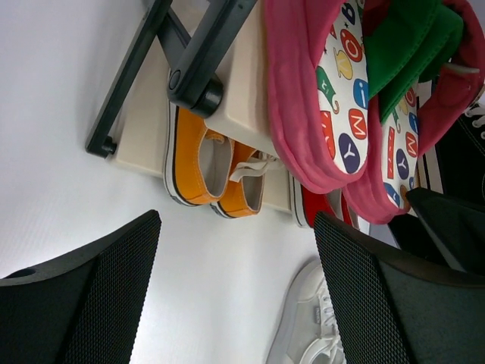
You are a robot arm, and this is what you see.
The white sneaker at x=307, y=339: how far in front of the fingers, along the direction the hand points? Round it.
Something like 3cm.

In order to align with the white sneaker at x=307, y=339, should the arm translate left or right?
Right.

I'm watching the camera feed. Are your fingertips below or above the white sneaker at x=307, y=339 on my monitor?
The fingertips appear above the white sneaker at x=307, y=339 in the photo.

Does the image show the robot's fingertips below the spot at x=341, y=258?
No.

